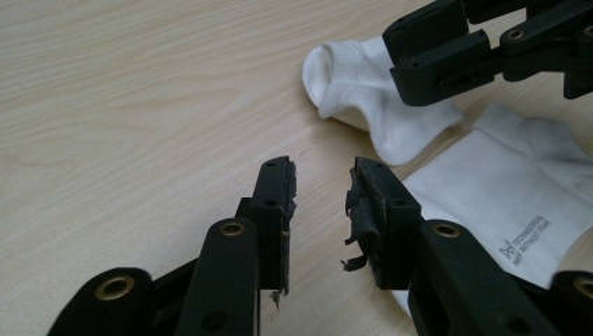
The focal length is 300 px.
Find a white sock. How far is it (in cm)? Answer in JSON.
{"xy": [351, 88], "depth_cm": 17.6}
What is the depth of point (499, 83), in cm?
23.8
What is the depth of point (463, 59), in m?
0.132
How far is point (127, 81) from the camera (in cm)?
17.9
